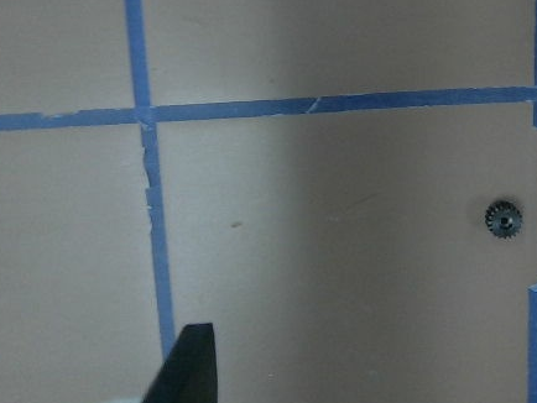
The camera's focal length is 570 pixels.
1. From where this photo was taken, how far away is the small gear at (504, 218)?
359 mm.
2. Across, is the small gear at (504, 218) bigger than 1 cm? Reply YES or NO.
YES
